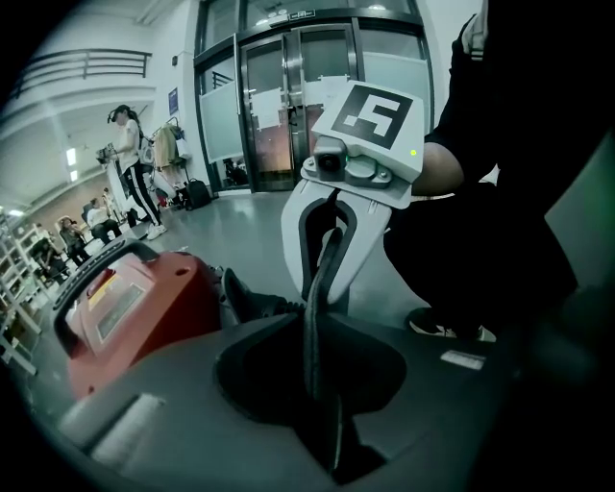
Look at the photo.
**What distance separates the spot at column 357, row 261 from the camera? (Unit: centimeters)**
Relative to the camera, the spot at column 357, row 261 sits at a depth of 11.3cm.

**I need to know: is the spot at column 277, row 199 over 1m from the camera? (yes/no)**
Yes

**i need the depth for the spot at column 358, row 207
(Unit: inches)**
The range from the camera to the spot at column 358, row 207 is 4.7in.

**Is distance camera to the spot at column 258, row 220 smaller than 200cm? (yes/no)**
Yes

